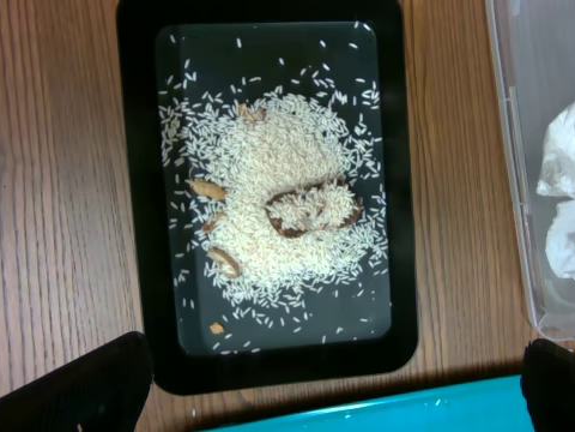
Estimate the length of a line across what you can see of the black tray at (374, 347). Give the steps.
Actual span ~ 20.9 cm
Edges: (132, 198), (408, 182)
Span in pixels = sqrt((408 - 132)**2 + (198 - 182)**2) = 276 px
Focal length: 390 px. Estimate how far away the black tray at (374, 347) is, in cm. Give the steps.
Depth = focal length * actual span / span in pixels = 390 * 20.9 / 276 = 29.5 cm
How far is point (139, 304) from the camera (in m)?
0.290
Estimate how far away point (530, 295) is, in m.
0.329
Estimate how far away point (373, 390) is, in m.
0.316
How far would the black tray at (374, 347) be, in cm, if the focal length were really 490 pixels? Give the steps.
Depth = focal length * actual span / span in pixels = 490 * 20.9 / 276 = 37.1 cm
